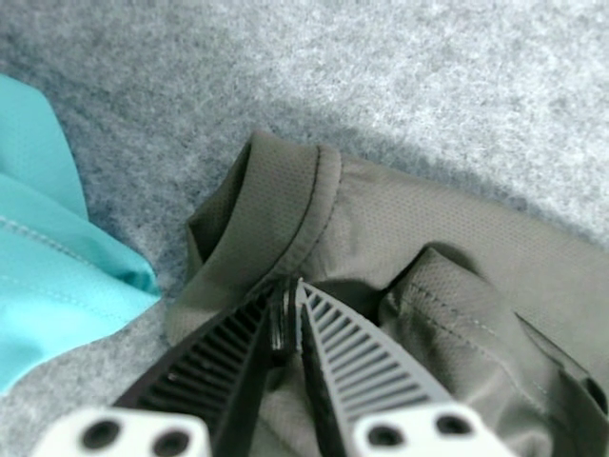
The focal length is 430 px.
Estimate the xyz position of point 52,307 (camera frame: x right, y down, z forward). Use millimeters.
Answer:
(-60, 20, 107)

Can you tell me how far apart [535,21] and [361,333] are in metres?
0.114

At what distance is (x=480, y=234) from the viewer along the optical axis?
132 mm

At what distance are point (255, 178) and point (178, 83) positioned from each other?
0.119 ft

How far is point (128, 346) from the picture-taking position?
13.5cm

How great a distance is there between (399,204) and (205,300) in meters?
0.063

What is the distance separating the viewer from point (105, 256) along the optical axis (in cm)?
11.8

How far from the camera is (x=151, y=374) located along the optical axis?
0.087 m

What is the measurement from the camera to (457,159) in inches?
5.50

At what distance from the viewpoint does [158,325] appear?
0.135 meters

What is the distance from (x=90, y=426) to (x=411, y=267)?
0.096m

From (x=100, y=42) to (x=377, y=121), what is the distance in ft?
0.273

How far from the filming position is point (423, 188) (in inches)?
5.02

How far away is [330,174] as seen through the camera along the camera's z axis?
0.391ft

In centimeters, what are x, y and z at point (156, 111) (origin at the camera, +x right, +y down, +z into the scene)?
(-4.1, -3.3, 12.6)

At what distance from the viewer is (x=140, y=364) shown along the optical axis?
136 millimetres

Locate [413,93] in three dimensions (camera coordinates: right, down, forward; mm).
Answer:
(36, -41, 135)

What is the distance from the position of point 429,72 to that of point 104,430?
0.126 metres
